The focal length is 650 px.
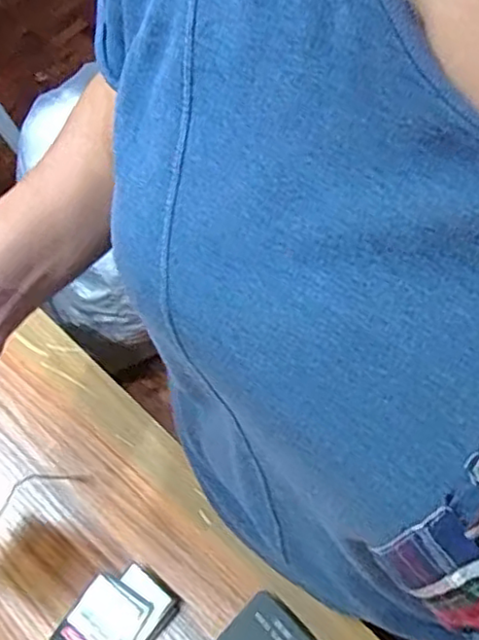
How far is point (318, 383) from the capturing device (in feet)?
0.708

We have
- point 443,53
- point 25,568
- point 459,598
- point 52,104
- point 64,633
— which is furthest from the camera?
point 52,104

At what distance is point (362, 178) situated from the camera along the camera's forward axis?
7.43 inches

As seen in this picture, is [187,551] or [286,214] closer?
[286,214]

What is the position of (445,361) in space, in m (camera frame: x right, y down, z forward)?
(0.058, 0.011, 0.185)

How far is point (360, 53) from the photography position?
17.2cm

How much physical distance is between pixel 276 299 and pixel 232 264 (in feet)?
0.067

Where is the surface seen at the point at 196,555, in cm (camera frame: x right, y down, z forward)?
(-3.1, 16.7, 47.3)

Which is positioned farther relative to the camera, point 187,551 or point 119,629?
point 187,551

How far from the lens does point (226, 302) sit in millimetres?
231

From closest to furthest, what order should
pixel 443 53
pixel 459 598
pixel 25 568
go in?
1. pixel 443 53
2. pixel 459 598
3. pixel 25 568

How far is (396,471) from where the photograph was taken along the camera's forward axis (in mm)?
202

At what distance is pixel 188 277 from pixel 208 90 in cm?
6.6

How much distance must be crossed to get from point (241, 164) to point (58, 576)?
1.220 ft

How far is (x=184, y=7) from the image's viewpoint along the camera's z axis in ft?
0.672

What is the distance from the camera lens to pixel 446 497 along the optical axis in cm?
19.0

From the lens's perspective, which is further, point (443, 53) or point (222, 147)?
point (222, 147)

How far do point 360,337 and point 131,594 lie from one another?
312 mm

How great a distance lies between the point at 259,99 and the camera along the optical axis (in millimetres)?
201

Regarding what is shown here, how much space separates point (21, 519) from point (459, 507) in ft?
1.270

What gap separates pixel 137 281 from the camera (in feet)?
0.837

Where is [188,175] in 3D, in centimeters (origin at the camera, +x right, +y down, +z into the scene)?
(-1.8, -5.1, 22.6)

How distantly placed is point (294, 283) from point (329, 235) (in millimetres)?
21
